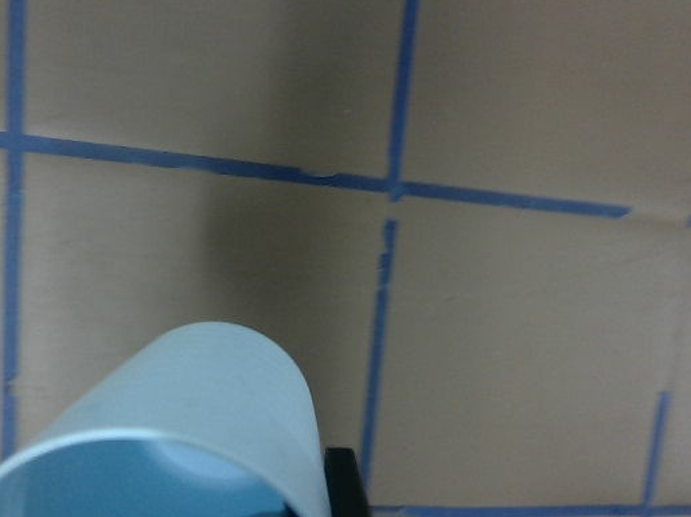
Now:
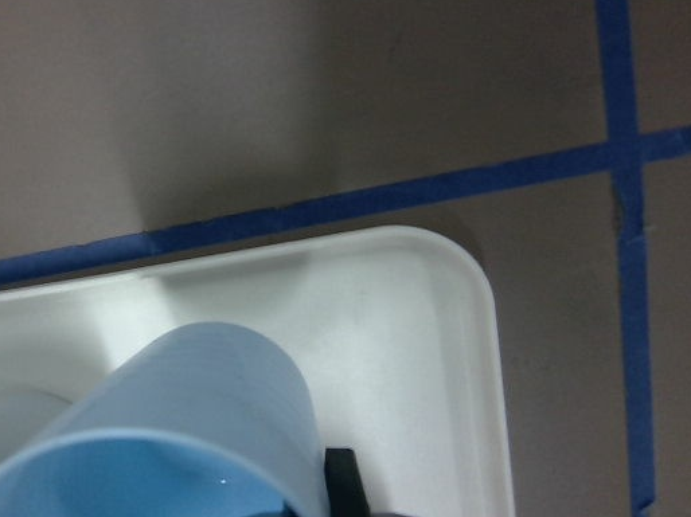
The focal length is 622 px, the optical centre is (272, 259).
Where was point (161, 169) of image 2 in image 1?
out of view
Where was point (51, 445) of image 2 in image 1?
moved
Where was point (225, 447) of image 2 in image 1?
moved
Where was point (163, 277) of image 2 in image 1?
out of view
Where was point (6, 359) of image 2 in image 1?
out of view
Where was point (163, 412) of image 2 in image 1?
moved
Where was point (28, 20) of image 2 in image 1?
out of view
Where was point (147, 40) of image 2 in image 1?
out of view
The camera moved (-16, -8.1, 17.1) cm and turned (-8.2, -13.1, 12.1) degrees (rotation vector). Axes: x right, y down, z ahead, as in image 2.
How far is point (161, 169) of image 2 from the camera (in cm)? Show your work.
Same point in image 1: out of view, so can't triangulate
Depth ≈ 22.6 cm
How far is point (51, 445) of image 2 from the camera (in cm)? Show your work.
Same point in image 1: it moved, so can't triangulate
Depth ≈ 12.6 cm
